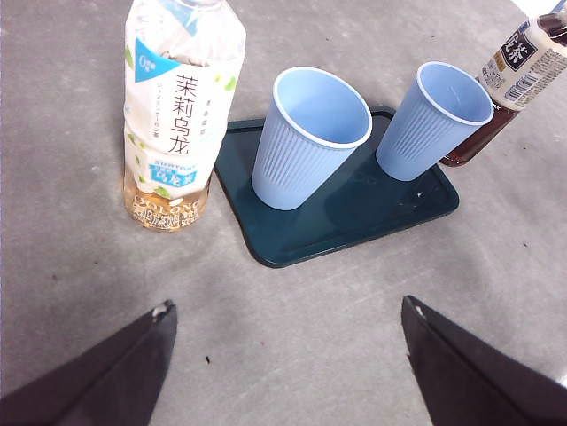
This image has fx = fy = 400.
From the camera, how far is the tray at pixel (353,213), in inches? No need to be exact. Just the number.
16
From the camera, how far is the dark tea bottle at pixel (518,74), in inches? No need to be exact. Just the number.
15
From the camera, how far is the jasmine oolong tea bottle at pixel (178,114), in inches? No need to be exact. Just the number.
9
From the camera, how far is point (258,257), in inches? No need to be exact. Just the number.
13
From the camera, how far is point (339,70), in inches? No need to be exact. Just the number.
21
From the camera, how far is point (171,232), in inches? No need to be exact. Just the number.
13
